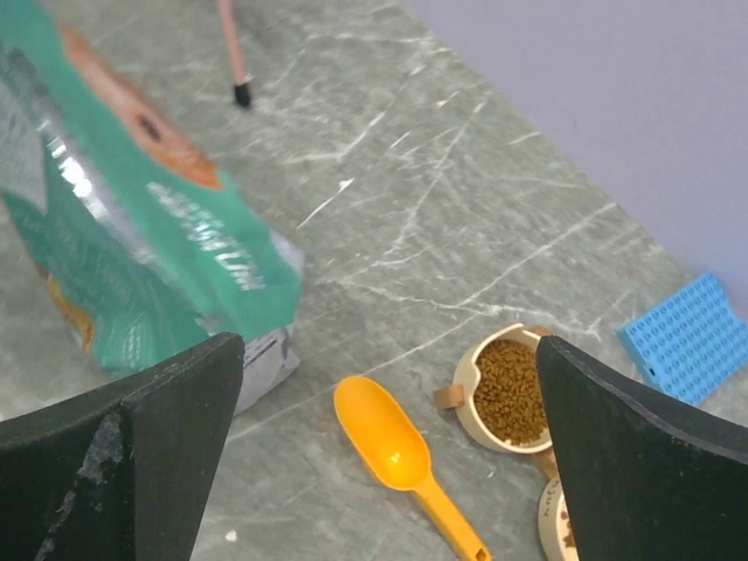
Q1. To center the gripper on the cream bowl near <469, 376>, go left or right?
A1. Horizontally, the cream bowl near <469, 376> is offset from the gripper to the right.

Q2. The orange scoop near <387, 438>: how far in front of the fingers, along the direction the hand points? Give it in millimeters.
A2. The forward distance from the fingertips along the gripper's pointing direction to the orange scoop near <387, 438> is 110 mm.

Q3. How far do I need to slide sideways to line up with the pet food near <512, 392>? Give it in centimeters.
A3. The sideways correction needed to align the end effector with the pet food near <512, 392> is 11.7 cm to the right.

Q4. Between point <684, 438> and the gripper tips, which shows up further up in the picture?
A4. In the picture, the gripper tips appear further up.

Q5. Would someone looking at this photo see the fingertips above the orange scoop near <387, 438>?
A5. Yes.

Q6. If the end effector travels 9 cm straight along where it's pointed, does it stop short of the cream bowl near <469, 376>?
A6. yes

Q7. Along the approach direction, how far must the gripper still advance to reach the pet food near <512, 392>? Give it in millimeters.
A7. Only counting the approach direction, the pet food near <512, 392> is forward of the fingertip plane by 172 mm.

